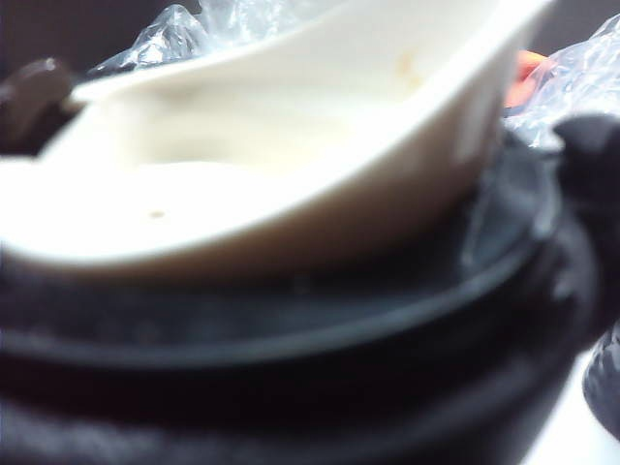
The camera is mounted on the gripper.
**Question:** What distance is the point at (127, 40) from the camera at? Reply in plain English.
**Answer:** The z-distance from the camera to the point at (127, 40) is 46.8 cm.

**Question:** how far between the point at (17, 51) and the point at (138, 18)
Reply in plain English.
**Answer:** The straight-line distance between the point at (17, 51) and the point at (138, 18) is 11.9 cm.

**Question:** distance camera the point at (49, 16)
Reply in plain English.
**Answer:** The point at (49, 16) is at a depth of 42.3 cm.

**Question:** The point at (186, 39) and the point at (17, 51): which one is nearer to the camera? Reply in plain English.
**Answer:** Of the point at (186, 39) and the point at (17, 51), the camera is closer to the point at (186, 39).

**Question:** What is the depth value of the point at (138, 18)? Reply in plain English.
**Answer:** The camera is separated from the point at (138, 18) by 46.2 cm.

